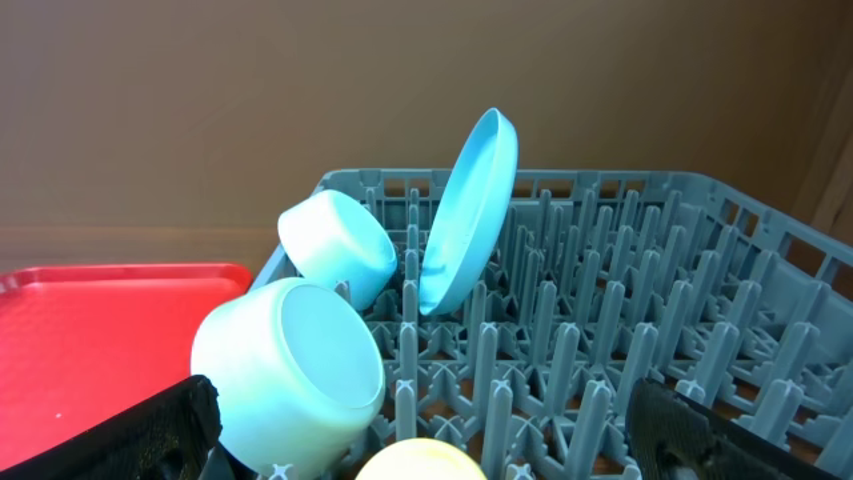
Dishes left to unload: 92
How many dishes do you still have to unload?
I still have 92 dishes to unload.
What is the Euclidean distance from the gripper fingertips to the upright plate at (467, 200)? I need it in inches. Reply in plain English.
Something like 14 inches.
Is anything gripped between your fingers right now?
No, nothing appears to be gripped between my fingers.
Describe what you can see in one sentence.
A grey-blue dish rack with rows of pegs holds pale blue cups or bowls and a tilted light blue dish, with a red tray to the left, a round pale yellow object at the bottom and dark gripper fingers at the lower edges.
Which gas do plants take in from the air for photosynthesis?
Plants take in carbon dioxide for photosynthesis.
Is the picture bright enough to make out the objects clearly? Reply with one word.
Yes
